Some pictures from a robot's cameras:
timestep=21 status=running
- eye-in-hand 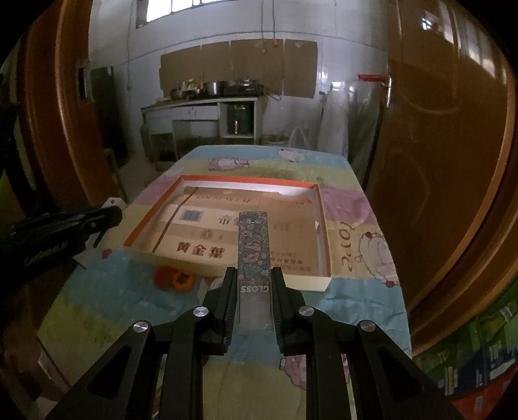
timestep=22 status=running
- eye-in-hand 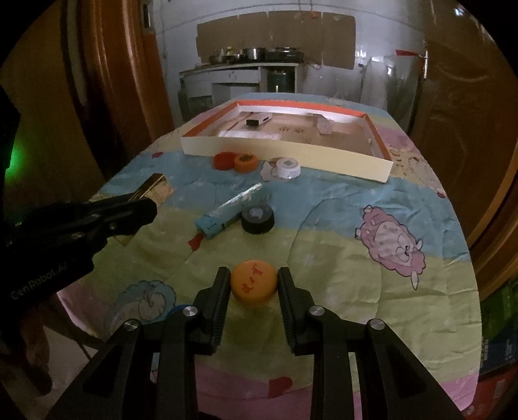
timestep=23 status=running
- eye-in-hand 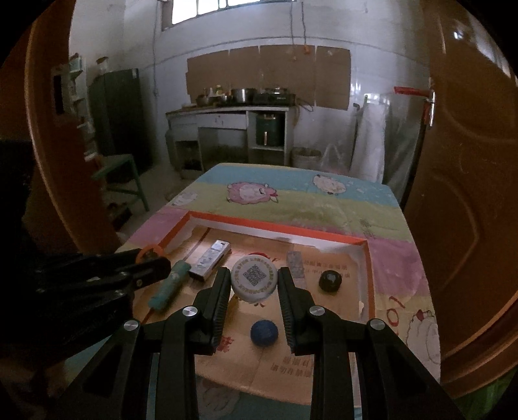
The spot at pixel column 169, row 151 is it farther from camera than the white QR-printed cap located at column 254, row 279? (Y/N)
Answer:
Y
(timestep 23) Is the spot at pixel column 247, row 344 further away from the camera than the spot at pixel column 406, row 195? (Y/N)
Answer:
N
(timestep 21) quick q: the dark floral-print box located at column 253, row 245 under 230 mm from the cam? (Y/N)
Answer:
Y
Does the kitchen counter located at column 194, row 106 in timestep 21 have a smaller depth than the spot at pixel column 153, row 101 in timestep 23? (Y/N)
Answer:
Y
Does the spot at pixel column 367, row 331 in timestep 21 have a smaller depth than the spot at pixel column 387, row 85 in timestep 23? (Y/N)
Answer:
Y
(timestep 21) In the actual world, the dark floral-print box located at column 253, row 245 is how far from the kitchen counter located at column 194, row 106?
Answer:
1814 mm
